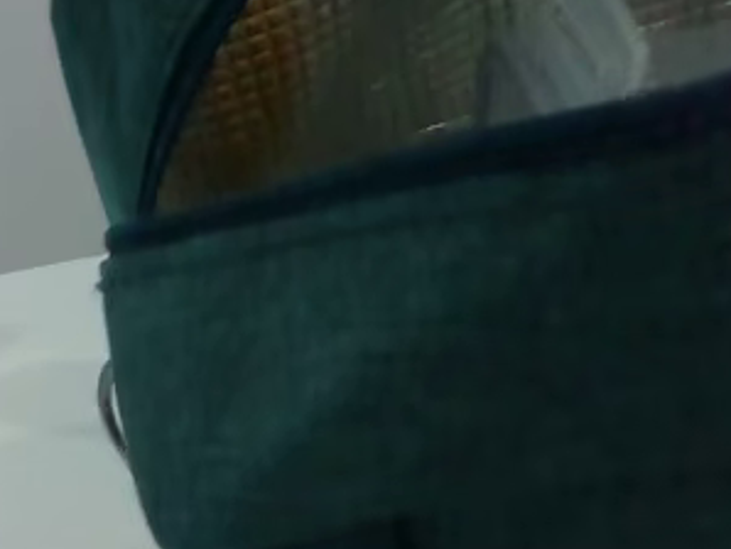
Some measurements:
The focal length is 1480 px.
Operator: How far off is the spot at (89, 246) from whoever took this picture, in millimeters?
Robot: 1396 mm
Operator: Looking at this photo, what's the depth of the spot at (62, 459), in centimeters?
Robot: 52.4 cm
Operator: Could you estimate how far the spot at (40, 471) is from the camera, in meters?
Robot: 0.513 m
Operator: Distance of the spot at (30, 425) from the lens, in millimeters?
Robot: 557 mm
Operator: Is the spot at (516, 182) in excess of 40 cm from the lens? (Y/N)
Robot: N
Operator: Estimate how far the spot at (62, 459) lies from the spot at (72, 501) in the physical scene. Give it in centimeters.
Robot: 3.8 cm
